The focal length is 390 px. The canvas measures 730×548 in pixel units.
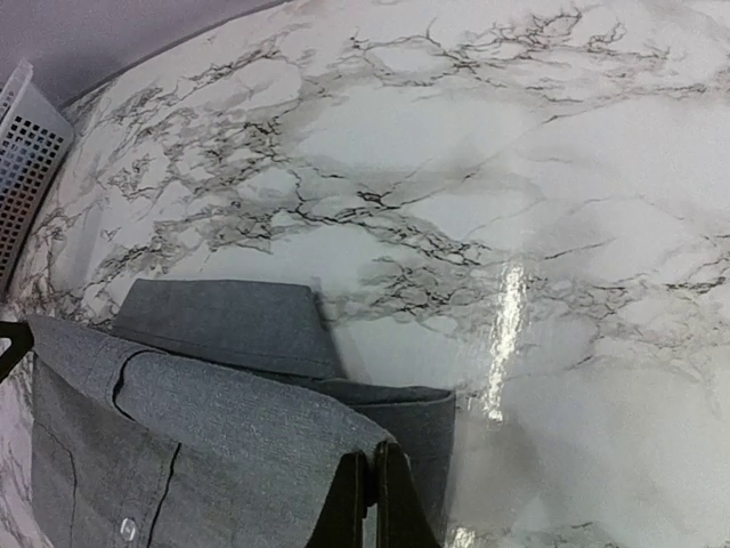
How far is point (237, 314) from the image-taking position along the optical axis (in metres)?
0.203

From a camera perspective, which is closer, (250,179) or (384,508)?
(384,508)

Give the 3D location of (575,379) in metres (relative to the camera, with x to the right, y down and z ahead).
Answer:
(0.086, 0.042, 0.133)

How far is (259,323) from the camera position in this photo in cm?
19.5

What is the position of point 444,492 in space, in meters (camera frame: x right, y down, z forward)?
(0.036, 0.091, 0.142)

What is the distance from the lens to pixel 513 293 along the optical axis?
0.501 ft

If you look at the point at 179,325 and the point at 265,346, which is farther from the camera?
the point at 179,325

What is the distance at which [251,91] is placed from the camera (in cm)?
25.6

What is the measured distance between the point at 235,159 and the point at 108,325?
0.160 m

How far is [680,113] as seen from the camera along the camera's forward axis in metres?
0.135

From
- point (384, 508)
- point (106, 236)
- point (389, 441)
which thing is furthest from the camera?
point (106, 236)

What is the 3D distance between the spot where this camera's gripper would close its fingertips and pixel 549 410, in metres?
0.085

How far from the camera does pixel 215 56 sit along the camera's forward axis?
29.6 cm

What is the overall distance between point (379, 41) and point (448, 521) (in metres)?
0.263

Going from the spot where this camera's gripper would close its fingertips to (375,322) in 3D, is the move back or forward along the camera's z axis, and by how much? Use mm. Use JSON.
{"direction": "forward", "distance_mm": 81}

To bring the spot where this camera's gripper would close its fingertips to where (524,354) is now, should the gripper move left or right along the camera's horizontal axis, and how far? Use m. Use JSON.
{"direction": "right", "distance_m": 0.066}

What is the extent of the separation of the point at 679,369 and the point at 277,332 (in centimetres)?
18.1

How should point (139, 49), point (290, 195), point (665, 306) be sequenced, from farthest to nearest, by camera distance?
1. point (139, 49)
2. point (290, 195)
3. point (665, 306)

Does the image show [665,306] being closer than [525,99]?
Yes

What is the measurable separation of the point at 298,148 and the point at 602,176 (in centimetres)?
16.3

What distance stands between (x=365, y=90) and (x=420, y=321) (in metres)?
0.136

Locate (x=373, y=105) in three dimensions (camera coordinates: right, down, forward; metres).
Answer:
(0.010, -0.093, 0.207)

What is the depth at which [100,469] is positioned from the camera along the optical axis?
201 millimetres

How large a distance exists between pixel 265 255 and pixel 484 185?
0.389 ft

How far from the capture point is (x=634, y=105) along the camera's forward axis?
146 mm

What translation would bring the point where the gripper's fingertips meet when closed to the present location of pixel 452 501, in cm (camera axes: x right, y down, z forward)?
(3.8, 4.3, 4.6)

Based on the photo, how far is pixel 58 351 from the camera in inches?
7.09
